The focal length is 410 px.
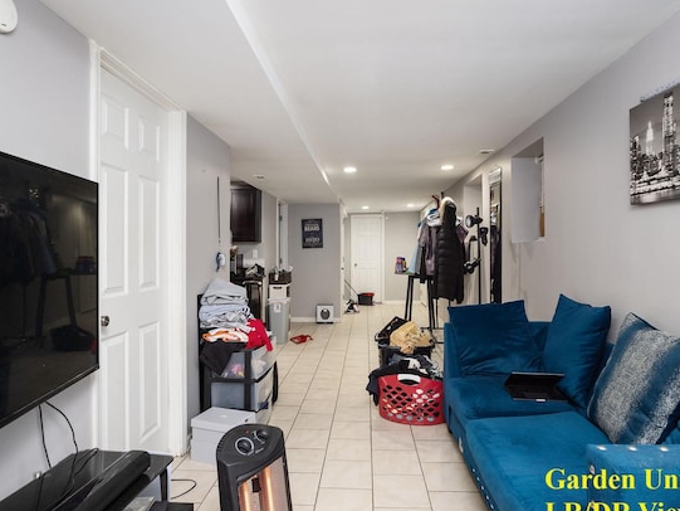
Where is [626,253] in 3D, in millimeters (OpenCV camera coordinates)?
(1514, -9, 2127)

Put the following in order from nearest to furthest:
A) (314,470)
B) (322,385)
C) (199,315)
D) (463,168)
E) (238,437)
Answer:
(238,437)
(314,470)
(199,315)
(322,385)
(463,168)

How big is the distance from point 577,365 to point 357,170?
3.64 meters

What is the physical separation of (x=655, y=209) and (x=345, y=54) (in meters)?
1.70

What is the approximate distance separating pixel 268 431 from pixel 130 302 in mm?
1068

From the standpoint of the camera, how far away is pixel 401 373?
3061mm

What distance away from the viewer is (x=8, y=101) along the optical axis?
1.38 metres

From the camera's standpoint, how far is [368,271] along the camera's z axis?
10.4m

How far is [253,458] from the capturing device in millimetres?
1474

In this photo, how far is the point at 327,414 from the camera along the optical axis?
10.7 ft

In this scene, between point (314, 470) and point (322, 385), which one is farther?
point (322, 385)

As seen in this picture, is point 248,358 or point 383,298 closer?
point 248,358

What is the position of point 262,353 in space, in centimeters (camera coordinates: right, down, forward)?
(-56, 70, 294)

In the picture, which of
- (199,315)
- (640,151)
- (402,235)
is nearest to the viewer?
(640,151)

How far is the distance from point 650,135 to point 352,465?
236 centimetres

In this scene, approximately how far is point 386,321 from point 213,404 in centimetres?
509

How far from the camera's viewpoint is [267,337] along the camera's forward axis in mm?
2957

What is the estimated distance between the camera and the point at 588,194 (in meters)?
2.50

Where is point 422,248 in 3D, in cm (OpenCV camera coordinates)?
(110, -9, 538)

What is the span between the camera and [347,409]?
10.9 feet

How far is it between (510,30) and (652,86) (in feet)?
2.37

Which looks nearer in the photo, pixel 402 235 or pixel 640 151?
pixel 640 151

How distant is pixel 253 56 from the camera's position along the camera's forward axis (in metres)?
1.92
